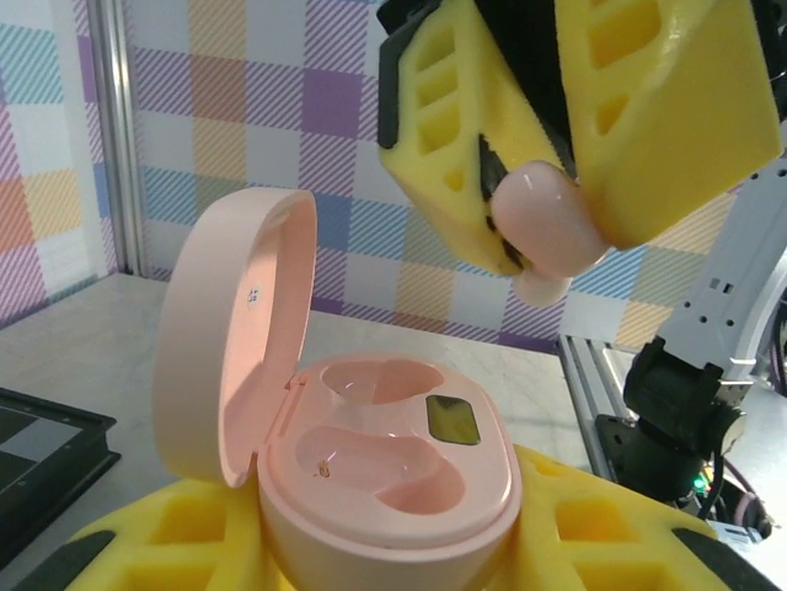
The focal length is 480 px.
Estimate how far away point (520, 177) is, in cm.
7.5
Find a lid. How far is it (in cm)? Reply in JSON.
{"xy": [234, 257], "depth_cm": 5.8}
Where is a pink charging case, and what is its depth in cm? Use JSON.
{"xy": [378, 454], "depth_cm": 7.4}
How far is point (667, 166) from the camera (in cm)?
7.0
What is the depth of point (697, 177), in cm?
7.3
